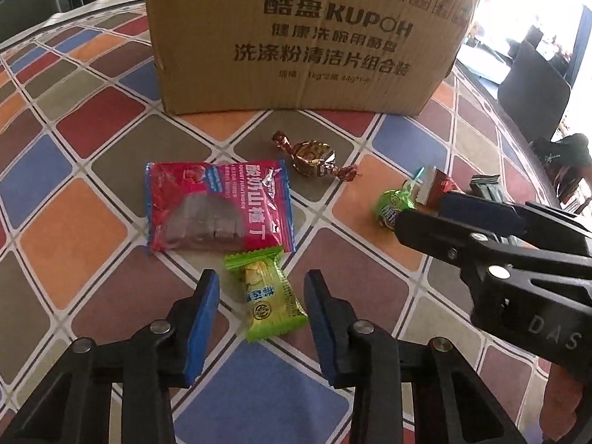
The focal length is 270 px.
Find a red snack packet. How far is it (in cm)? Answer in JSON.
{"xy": [233, 207], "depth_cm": 13.9}
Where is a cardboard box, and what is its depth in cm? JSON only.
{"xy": [270, 9], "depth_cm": 12.3}
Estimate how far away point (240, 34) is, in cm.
13.6
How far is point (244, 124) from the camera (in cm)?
19.1
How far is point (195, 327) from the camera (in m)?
0.078
